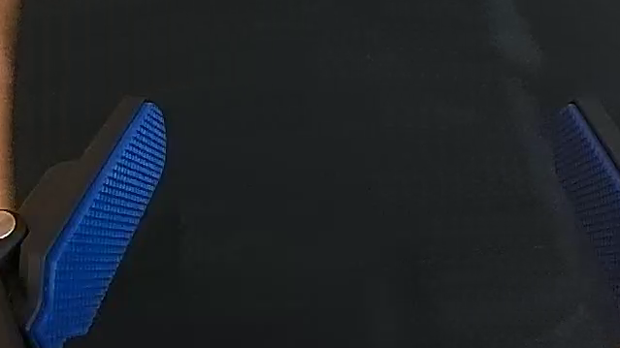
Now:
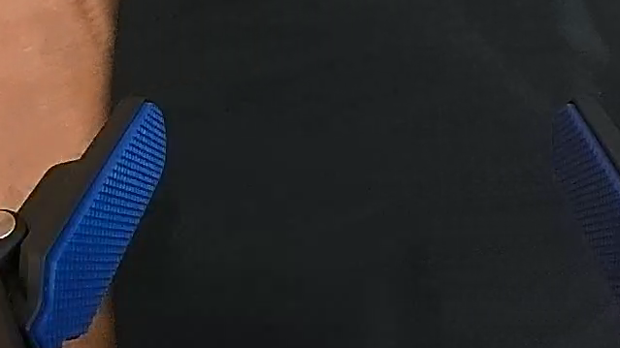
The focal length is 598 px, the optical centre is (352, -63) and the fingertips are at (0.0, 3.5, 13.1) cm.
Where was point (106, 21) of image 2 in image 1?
[5, 66]
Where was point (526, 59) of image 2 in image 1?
[450, 72]
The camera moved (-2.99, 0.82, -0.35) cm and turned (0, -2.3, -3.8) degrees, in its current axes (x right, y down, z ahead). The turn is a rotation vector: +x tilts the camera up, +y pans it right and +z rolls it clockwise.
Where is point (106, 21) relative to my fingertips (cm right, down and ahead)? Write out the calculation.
In image 1: (5, 66)
Lens distortion: too large to triangulate
Estimated depth ≈ 17.6 cm
Right of the camera ≈ -7.8 cm
Down from the camera ≈ 2.7 cm
Offset = (right, down, depth) − fingertips = (-7.8, 2.7, 17.6) − (0.0, 3.5, 13.1) = (-7.8, -0.8, 4.5) cm
If I closed now, would that point be between the fingertips? no
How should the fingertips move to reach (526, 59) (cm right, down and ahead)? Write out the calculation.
In image 1: (450, 72)
Lens distortion: too large to triangulate
Estimated depth ≈ 26.6 cm
Right of the camera ≈ 8.1 cm
Down from the camera ≈ 5.7 cm
Offset = (right, down, depth) − fingertips = (8.1, 5.7, 26.6) − (0.0, 3.5, 13.1) = (8.1, 2.2, 13.5) cm
If I closed now, would that point be between the fingertips? no
